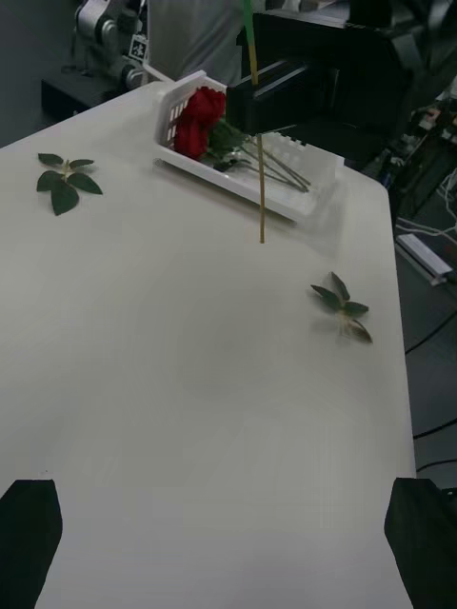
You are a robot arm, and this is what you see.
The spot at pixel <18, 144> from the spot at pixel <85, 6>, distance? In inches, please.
70.0 in
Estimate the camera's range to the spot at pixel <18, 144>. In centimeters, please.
61.8 cm
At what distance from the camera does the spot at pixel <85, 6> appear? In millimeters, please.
1850 mm
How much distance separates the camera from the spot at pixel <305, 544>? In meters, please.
0.345 m
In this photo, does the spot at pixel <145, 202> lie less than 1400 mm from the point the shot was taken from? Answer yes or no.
yes
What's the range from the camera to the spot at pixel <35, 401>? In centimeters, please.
35.4 cm
